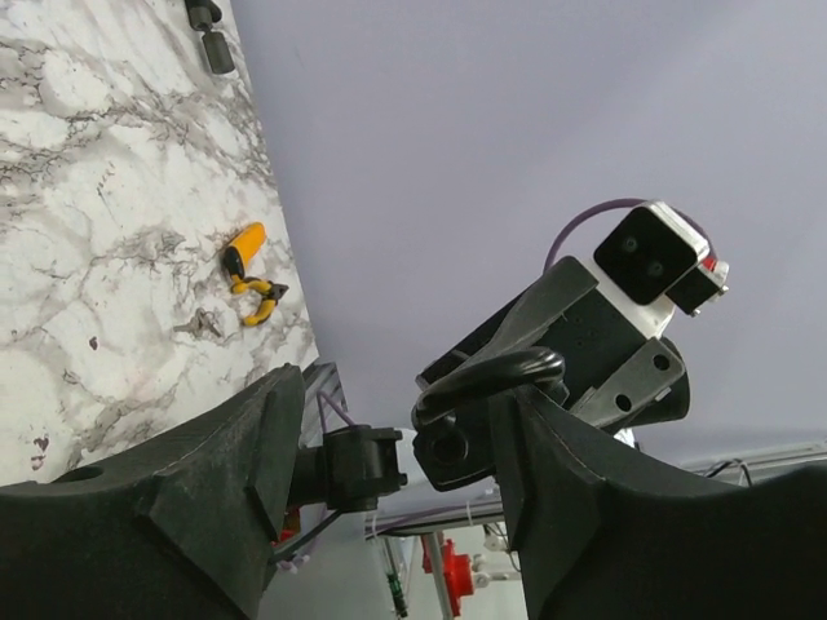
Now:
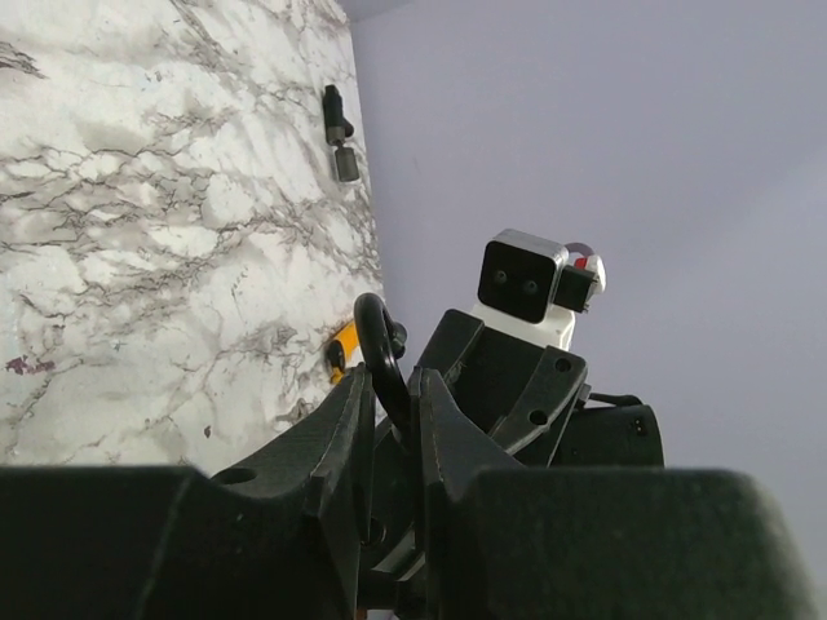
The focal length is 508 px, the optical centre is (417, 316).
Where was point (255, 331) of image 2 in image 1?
[134, 236]
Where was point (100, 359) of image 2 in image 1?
out of view
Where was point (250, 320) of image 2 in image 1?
[126, 224]
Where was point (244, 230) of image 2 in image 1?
[102, 121]
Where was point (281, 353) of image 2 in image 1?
[169, 260]
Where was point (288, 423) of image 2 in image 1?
[189, 336]
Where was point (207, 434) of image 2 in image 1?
[93, 346]
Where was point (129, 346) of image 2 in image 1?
out of view
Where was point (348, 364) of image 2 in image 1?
[248, 273]
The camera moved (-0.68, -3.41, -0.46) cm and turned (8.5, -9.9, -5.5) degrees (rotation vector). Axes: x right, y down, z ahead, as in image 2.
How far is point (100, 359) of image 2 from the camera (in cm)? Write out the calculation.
Match in image 1: out of view, so can't triangulate
Depth ≈ 30.8 cm
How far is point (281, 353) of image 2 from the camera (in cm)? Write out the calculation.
Match in image 1: (169, 260)
Lens distortion: small
Corrected for the turn = (169, 260) rotated by (-8.5, 9.9, 5.5) degrees = (274, 319)
Parallax in y = 319 - 353 = -34 px
Pixels from centre = 319 - 316 = 3 px
Depth = (focal length * move down - pixels from centre * move ahead) / parallax = (508 * (-3.41) - 3 * (-0.46)) / (-34) = (-1732.28 - (-1.38)) / (-34) = -1730.9 / (-34) = 50.9 cm
